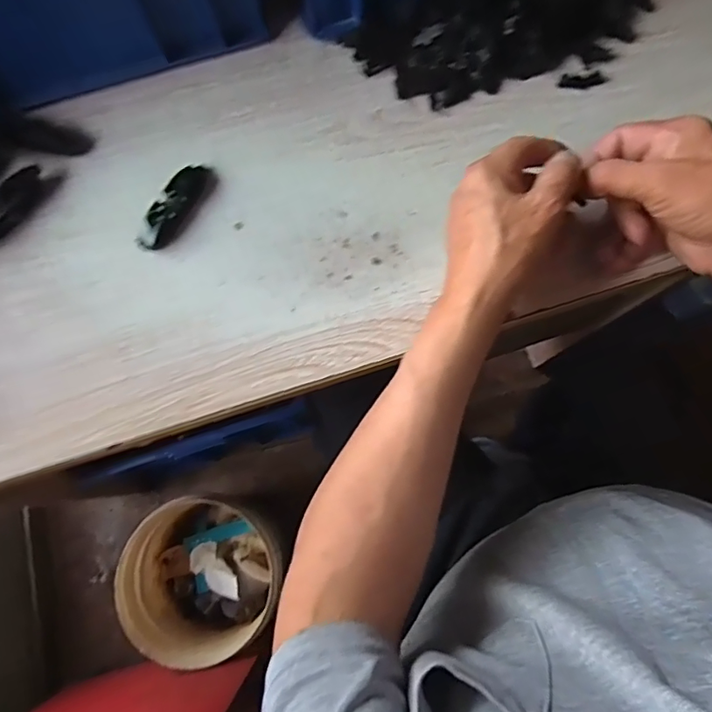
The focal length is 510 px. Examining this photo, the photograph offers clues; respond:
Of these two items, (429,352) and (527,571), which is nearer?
(429,352)

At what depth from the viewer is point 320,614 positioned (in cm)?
29.2

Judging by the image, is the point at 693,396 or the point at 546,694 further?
the point at 693,396

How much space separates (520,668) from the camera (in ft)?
0.906

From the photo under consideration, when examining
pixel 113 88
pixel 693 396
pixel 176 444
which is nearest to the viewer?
pixel 113 88

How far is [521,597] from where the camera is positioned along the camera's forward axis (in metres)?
0.329

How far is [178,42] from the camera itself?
407 mm

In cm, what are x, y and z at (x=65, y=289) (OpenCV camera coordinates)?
(-23.2, -5.3, 40.3)

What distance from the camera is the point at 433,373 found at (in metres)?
0.306

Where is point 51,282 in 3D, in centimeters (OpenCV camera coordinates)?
(-24.5, -5.9, 40.5)

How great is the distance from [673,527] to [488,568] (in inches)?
5.08

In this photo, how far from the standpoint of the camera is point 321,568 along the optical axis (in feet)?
0.971

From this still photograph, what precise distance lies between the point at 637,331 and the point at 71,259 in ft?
2.267

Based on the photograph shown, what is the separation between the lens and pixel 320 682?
26.9cm

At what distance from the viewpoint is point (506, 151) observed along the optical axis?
330 mm

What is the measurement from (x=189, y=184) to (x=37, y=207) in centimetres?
12.6

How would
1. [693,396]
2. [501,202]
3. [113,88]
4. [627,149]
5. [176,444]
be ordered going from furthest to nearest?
1. [176,444]
2. [693,396]
3. [113,88]
4. [627,149]
5. [501,202]

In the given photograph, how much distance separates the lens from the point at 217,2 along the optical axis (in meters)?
0.382

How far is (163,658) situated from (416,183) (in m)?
0.865

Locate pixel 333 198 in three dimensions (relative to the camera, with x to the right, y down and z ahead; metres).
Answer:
(-0.018, -0.126, 0.405)

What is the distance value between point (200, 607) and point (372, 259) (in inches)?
32.32

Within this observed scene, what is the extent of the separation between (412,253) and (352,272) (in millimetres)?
49

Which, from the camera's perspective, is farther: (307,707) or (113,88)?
(113,88)
